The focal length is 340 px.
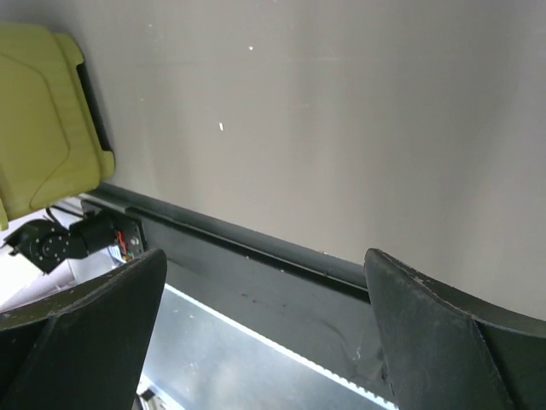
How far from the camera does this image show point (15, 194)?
42.7 centimetres

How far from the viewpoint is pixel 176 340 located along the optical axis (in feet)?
2.074

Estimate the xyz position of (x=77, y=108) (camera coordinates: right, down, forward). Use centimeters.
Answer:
(-27.7, -14.0, 46.9)

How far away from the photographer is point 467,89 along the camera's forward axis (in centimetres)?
21.6

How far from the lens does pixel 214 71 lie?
1.116 feet

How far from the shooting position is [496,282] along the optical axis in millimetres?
250

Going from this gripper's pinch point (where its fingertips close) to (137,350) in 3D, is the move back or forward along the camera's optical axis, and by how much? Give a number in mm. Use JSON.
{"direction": "back", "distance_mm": 33}

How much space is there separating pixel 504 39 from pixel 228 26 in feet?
0.734

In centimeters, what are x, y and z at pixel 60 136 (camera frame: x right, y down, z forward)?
(-29.2, -9.8, 45.5)

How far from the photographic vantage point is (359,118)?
26.7 centimetres

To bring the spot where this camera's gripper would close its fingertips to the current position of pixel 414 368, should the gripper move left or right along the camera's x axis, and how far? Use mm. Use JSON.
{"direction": "right", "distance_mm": 46}

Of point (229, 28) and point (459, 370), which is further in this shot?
point (229, 28)

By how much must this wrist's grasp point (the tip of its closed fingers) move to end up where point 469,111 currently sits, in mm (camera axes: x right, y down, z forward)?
(135, -84, 72)

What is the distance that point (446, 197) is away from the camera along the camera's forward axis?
0.249 m

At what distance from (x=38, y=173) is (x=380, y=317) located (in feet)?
1.578

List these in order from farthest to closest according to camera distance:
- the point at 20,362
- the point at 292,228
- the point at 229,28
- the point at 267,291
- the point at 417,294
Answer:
the point at 267,291 → the point at 292,228 → the point at 229,28 → the point at 417,294 → the point at 20,362

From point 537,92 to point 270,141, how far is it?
20.8 cm

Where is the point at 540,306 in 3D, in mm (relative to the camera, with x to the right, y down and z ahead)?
(193, 71, 238)

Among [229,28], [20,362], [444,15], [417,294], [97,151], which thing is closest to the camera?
[20,362]

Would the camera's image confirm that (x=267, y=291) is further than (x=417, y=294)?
Yes

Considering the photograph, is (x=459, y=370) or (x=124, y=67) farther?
(x=124, y=67)

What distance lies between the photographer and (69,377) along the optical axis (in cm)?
7.7

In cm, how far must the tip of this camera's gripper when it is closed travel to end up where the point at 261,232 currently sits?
24.3

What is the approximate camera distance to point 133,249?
0.585 meters

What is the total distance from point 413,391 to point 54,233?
0.560 metres

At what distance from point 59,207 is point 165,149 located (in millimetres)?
475

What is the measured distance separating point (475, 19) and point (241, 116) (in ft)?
0.690
